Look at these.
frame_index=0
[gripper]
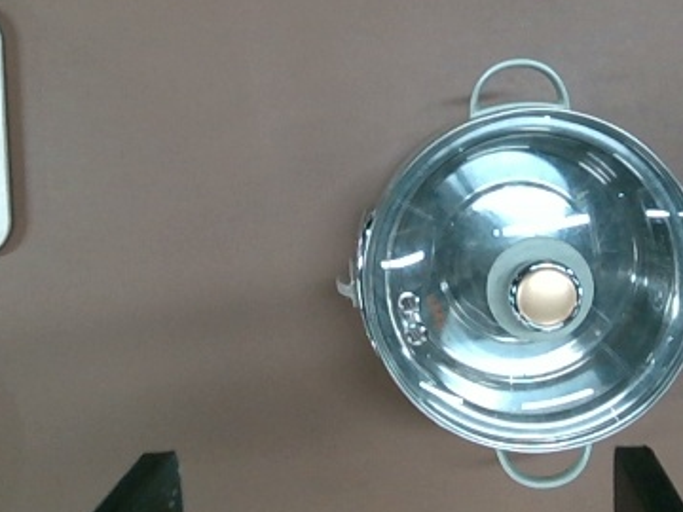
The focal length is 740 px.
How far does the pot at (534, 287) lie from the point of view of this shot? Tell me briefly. 0.447m.
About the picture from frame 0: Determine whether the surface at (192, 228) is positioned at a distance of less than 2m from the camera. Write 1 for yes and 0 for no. 1
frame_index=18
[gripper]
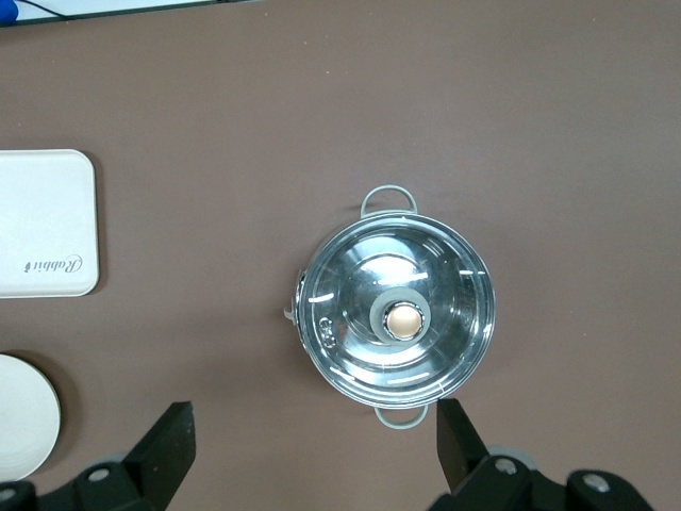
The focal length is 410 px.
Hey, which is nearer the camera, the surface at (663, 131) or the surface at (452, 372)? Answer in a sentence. It's the surface at (452, 372).
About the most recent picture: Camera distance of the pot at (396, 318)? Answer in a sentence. I'd say 0.449m.
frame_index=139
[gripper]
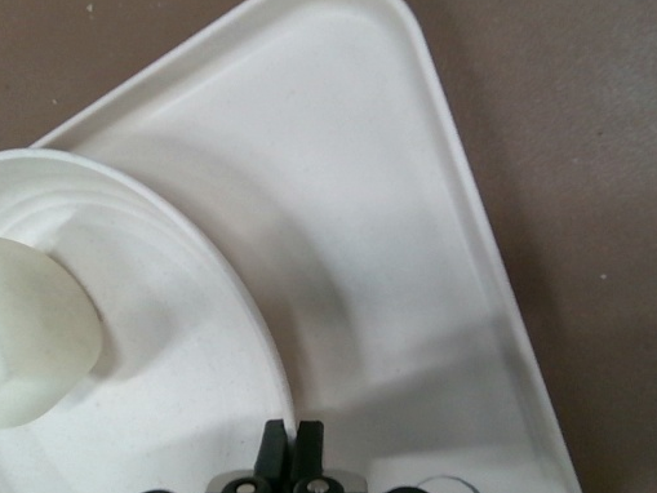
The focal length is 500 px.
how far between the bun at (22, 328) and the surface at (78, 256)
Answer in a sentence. They're about 0.033m apart.
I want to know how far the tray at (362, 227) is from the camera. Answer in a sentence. It's 0.153m away.
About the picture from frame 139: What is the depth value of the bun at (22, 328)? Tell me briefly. Looks like 0.171m.
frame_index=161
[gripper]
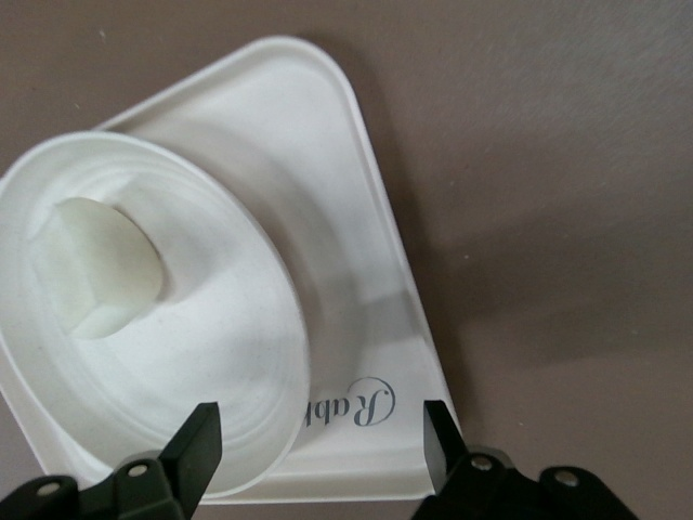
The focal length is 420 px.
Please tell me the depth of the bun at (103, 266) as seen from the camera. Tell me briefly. Depth: 0.204m.
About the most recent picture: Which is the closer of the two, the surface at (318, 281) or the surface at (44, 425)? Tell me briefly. The surface at (318, 281).
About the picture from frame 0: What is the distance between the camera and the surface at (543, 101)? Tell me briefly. About 0.611m from the camera.
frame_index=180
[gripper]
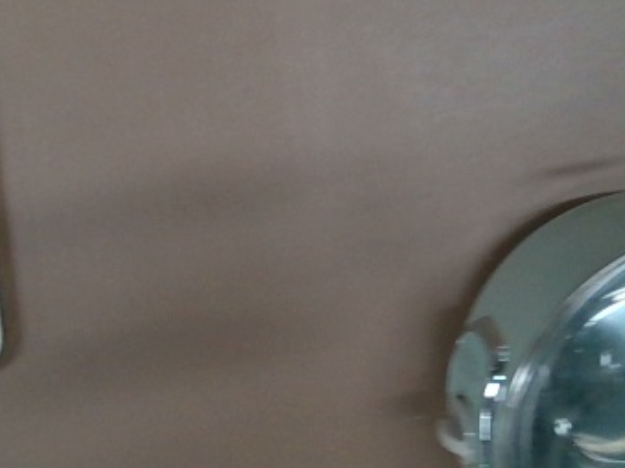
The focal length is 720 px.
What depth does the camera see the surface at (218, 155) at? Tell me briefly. 0.477m.
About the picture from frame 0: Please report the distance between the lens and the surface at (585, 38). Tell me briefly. Approximately 0.600m.
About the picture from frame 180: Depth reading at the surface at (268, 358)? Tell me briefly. Looks like 0.498m.
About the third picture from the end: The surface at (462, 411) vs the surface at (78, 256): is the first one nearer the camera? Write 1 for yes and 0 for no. 1
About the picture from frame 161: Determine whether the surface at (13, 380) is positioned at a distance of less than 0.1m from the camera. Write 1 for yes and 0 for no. 0
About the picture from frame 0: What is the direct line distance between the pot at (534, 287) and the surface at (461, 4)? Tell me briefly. Around 0.287m, point to point.
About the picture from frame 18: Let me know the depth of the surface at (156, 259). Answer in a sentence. It's 0.628m away.
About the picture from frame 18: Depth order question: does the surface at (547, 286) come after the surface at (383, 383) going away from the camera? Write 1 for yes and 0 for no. 1
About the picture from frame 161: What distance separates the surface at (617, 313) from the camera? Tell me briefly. Estimated at 0.163m.
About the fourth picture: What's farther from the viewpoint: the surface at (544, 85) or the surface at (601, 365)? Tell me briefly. The surface at (601, 365).
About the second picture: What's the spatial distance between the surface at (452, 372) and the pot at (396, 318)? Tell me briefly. 0.133m or so.
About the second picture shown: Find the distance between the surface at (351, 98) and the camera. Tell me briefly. Looks like 0.622m.
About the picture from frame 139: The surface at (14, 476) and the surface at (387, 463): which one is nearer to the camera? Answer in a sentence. It's the surface at (387, 463).
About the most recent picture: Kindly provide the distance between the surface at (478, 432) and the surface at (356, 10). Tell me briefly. About 0.270m apart.
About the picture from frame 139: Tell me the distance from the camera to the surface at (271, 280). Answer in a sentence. It's about 0.167m away.
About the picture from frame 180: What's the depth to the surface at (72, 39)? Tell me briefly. Depth: 0.468m.
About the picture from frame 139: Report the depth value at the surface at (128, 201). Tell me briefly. 0.171m or so.
